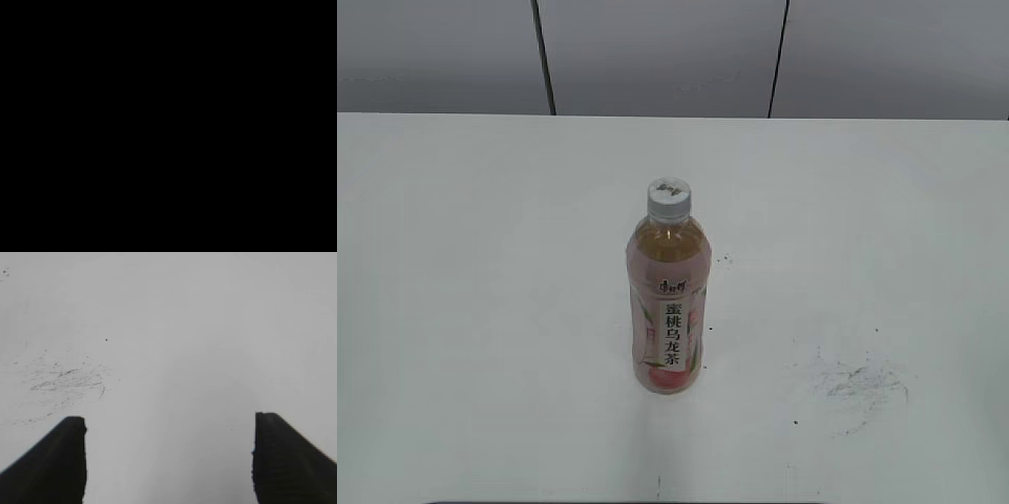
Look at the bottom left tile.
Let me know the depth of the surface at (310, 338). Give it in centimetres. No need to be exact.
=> Looks like 44 centimetres.
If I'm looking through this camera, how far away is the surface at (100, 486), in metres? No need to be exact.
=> Around 0.35 metres.
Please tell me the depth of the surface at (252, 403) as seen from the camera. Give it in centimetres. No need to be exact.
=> It's 40 centimetres away.
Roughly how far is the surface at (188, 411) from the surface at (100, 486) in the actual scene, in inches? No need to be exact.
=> My estimate is 4 inches.
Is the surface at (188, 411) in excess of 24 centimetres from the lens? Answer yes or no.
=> yes
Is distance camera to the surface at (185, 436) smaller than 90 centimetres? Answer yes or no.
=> yes
